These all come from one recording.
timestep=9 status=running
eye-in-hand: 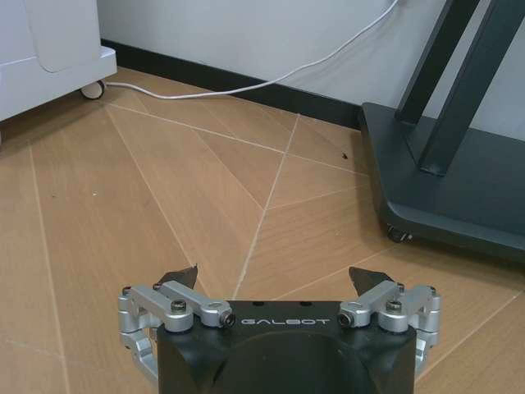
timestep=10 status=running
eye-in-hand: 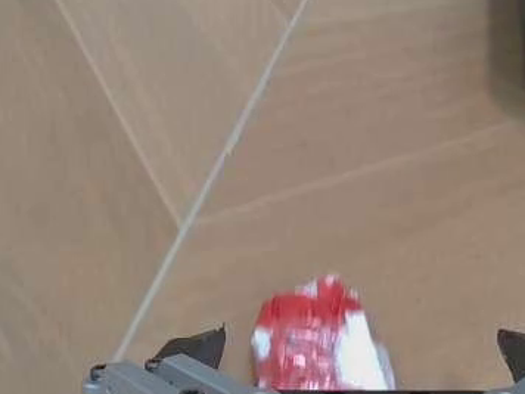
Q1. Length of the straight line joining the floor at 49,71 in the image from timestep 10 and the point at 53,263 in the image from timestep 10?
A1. 133 millimeters

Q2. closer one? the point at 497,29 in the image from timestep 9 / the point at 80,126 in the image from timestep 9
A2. The point at 497,29 in the image from timestep 9

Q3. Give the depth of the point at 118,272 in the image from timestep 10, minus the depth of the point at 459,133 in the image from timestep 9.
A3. -201 millimeters

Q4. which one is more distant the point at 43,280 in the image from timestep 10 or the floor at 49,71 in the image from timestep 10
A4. The floor at 49,71 in the image from timestep 10

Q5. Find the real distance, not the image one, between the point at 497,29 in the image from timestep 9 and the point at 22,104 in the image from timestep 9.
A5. 667 millimeters

